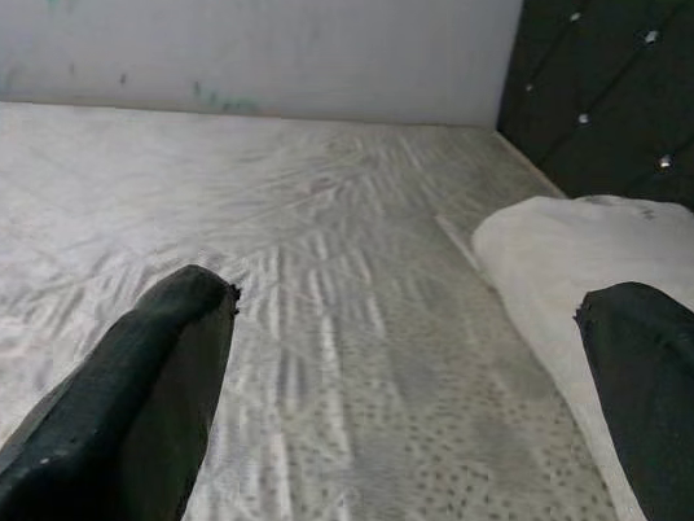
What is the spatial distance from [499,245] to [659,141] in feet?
1.18

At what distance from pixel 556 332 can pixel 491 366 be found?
0.10 metres

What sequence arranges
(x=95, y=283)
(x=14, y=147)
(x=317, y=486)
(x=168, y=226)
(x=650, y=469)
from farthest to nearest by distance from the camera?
1. (x=14, y=147)
2. (x=168, y=226)
3. (x=95, y=283)
4. (x=317, y=486)
5. (x=650, y=469)

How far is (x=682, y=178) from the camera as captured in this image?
85.2cm

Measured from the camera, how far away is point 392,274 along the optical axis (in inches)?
33.57

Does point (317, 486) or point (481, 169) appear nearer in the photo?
point (317, 486)

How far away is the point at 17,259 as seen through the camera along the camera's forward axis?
2.613 feet

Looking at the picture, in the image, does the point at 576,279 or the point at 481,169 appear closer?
the point at 576,279

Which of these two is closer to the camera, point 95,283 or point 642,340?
point 642,340

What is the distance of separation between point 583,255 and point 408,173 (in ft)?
1.86

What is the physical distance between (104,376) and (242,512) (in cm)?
47.9

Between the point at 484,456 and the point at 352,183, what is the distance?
2.281ft

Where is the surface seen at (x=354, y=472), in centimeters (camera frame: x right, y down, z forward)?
(0.8, 21.5, 53.1)

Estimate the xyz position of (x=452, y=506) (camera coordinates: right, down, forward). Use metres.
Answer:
(0.104, 0.240, 0.507)

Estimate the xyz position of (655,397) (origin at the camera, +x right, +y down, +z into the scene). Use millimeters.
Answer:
(47, 21, 78)

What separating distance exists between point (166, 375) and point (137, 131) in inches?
52.34

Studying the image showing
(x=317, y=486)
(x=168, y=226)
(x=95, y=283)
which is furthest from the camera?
(x=168, y=226)

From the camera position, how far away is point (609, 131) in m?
1.03

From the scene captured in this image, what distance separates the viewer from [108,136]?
123.1 centimetres

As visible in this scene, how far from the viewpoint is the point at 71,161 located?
109.9 cm

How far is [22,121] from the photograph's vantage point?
1.26m

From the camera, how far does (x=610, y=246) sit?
0.70 metres

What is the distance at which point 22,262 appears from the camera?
79.1cm
